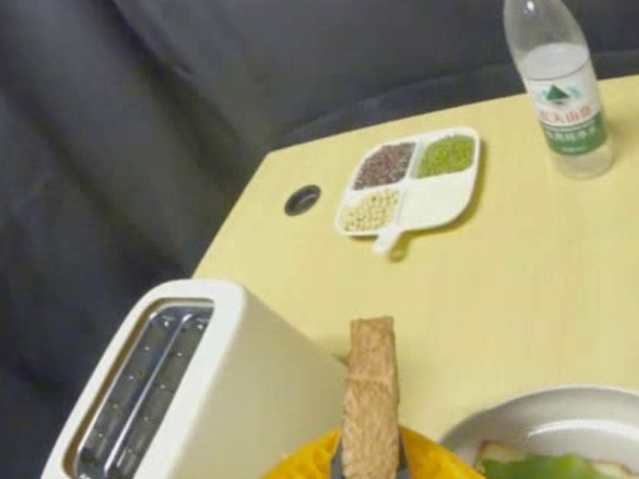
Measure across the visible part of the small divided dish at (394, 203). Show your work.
Physical size ≈ 17.9 cm
Edges: (334, 222), (479, 152)
Size in the image = sqrt((479 - 334)^2 + (222 - 152)^2) = 161 px
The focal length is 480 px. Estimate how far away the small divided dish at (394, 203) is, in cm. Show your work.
Depth = focal length * physical size / size in the image = 480 * 17.9 / 161 = 53.4 cm
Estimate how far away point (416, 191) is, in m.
0.499
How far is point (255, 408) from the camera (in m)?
0.247
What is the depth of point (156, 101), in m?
0.726
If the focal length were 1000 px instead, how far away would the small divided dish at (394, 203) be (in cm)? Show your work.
Depth = focal length * physical size / size in the image = 1000 * 17.9 / 161 = 111.2 cm
